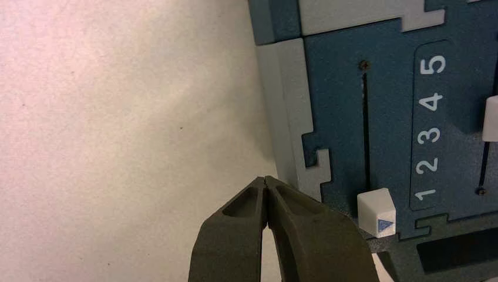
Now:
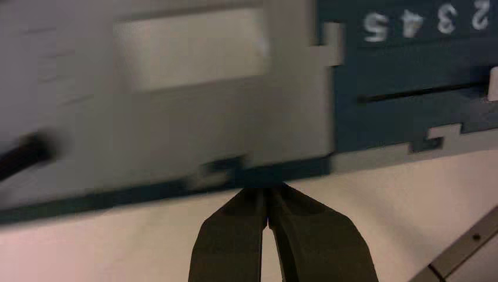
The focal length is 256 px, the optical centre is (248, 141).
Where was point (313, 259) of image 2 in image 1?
on the gripper
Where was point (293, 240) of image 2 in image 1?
on the gripper
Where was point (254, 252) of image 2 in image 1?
on the gripper
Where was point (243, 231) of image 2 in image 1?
on the gripper
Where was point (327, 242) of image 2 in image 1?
on the gripper
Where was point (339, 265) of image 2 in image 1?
on the gripper
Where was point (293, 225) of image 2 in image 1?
on the gripper
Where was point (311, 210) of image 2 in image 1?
on the gripper
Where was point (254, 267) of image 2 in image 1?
on the gripper
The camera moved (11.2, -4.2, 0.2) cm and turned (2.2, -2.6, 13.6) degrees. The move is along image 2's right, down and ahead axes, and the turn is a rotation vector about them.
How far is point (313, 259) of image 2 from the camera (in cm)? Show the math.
Same point in image 1: it moves with the camera, so can't triangulate
Estimated depth ≈ 6.9 cm
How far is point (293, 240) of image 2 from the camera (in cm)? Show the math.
Same point in image 1: it moves with the camera, so can't triangulate
Estimated depth ≈ 7.8 cm
